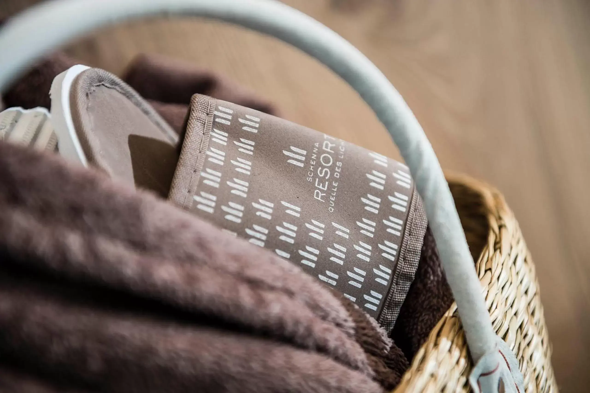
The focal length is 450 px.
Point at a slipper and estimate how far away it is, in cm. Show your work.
Pixel: (258, 184)
Edges: (51, 92), (420, 254)
Apparent size = √((420 - 51)² + (254 - 92)²) = 403 px
Physical size ≈ 21.0 cm
Depth = focal length × physical size / apparent size = 450 × 21.0 / 403 = 23.4 cm
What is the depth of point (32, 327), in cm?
14.1
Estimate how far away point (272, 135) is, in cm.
23.9
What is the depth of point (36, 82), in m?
0.301
